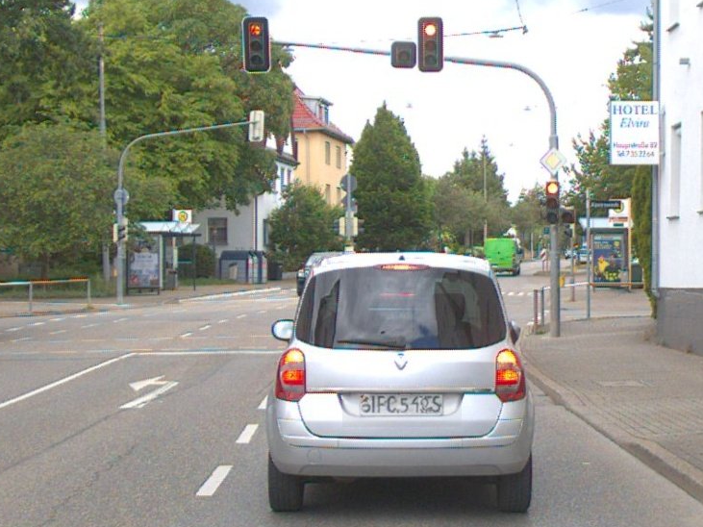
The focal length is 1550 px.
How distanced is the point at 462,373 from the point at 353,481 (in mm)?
950

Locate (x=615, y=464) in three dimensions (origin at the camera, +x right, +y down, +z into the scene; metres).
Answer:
(2.03, 1.48, 11.85)

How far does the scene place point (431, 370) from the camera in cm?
911

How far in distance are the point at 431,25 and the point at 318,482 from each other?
21911 millimetres

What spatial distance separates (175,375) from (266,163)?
192ft

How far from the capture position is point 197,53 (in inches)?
3038

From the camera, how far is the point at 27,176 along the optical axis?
60320 millimetres

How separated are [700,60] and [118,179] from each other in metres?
40.9

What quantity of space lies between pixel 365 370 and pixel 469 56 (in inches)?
882

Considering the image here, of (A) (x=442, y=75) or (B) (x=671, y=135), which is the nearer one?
(B) (x=671, y=135)

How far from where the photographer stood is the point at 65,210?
58707 mm

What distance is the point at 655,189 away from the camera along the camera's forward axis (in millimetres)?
26290

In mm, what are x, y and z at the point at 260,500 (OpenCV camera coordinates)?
(-592, 1469, 10182)

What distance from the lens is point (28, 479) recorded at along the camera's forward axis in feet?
36.6

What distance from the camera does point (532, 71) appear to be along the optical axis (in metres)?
30.9

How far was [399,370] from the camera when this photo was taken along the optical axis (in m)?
9.08

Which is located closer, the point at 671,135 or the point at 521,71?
the point at 671,135

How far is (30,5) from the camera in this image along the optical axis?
1366 inches

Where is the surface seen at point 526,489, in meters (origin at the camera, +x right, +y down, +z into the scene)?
(1.06, 1.30, 9.32)

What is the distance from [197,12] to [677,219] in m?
55.2
